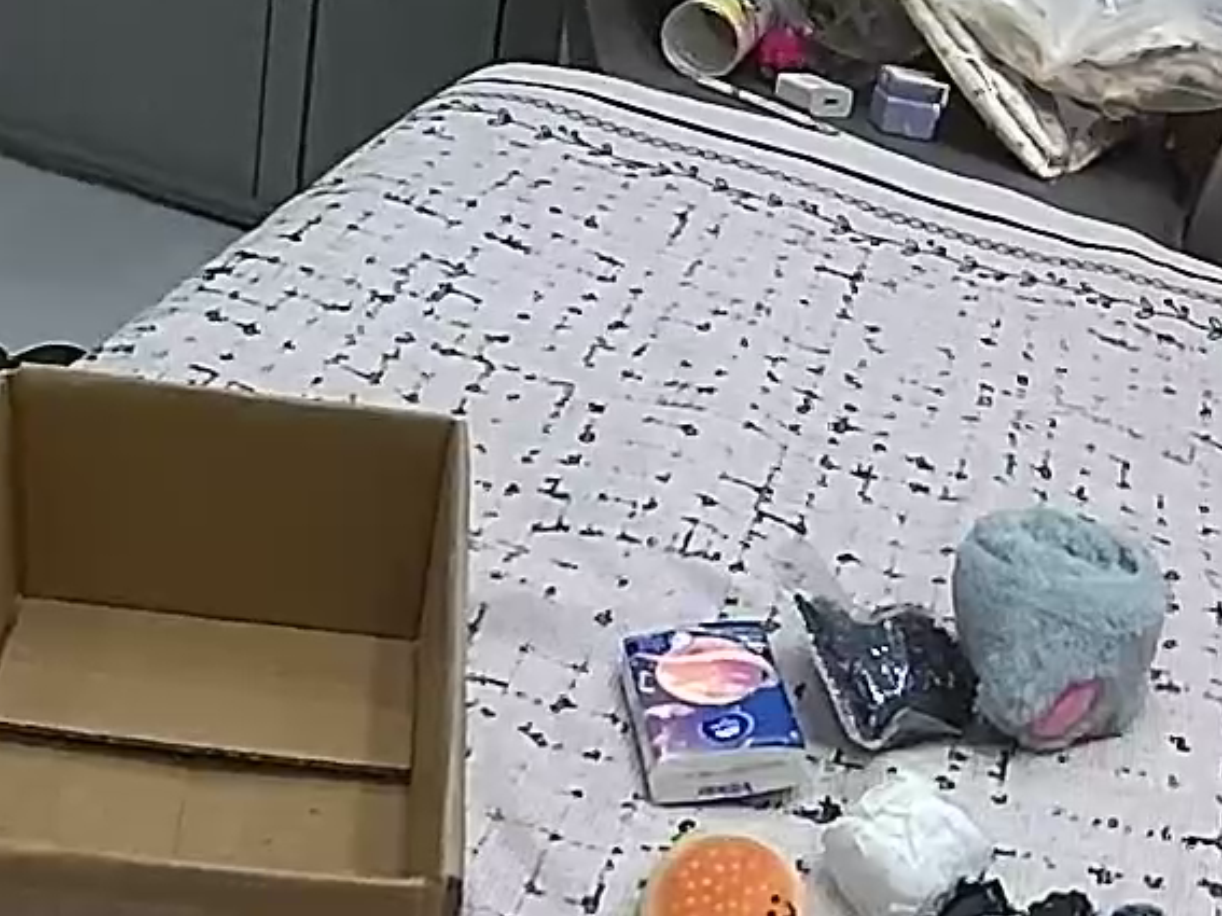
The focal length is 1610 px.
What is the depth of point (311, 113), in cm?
171.3
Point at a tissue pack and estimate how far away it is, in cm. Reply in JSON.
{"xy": [705, 703], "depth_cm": 53.3}
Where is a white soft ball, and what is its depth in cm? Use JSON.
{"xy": [901, 848], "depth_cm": 47.4}
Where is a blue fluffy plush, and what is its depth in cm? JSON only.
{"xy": [1061, 623], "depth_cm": 50.7}
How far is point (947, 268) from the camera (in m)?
0.853
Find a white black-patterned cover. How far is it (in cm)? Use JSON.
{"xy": [837, 348], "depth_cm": 76.8}
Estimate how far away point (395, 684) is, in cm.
54.7
